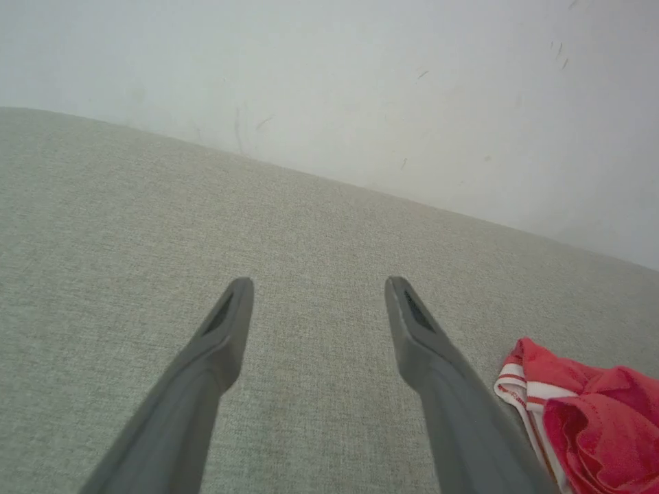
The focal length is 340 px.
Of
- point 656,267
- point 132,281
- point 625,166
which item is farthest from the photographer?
point 656,267

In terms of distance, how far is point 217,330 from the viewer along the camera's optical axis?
3.30 inches

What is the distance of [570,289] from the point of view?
34.2 cm

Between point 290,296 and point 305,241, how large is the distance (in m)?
0.07

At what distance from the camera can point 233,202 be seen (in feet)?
0.99

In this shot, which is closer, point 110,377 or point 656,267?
point 110,377

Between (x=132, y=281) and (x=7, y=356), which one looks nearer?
(x=7, y=356)

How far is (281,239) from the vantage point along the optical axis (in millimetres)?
274

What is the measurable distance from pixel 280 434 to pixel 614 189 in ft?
2.24

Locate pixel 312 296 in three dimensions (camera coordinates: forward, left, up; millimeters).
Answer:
(232, 12, -33)

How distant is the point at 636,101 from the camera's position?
47.3cm

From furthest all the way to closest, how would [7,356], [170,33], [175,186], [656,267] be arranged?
[656,267] → [170,33] → [175,186] → [7,356]

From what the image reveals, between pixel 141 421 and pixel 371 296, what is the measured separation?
0.643 feet

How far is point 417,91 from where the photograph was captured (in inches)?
18.77

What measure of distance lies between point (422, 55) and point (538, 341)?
383mm

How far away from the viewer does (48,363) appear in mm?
161

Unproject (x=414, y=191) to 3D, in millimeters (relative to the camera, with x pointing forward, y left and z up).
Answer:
(582, -145, 97)

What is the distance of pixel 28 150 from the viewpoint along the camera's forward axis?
293 mm

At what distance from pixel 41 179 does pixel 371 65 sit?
39.8 centimetres

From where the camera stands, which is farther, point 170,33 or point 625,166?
point 625,166

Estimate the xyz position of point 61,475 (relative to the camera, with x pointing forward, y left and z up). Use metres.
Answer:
(0.133, 0.107, -0.092)

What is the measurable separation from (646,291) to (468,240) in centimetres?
24.8

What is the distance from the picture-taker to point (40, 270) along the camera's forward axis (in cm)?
19.7
